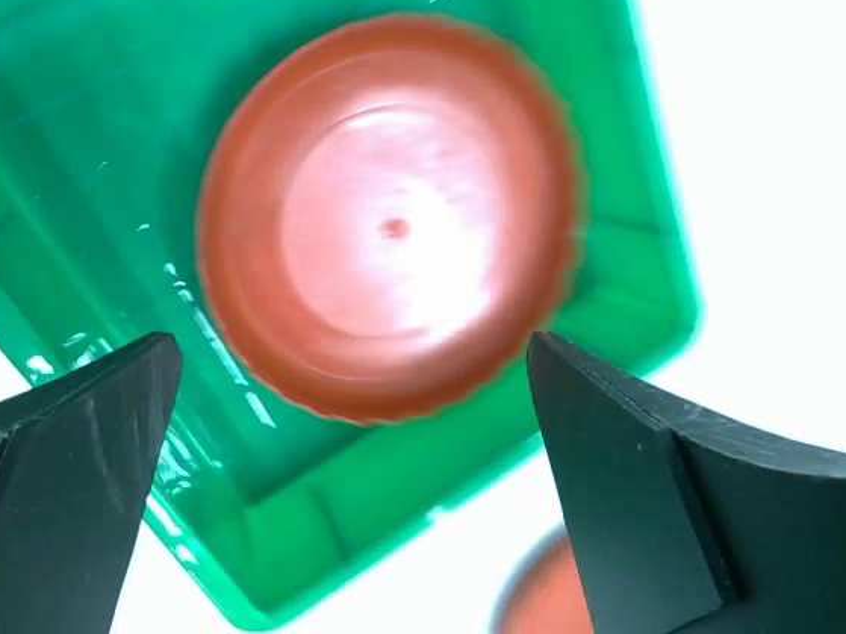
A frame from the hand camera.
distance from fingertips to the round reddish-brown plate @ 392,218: 12.4cm.
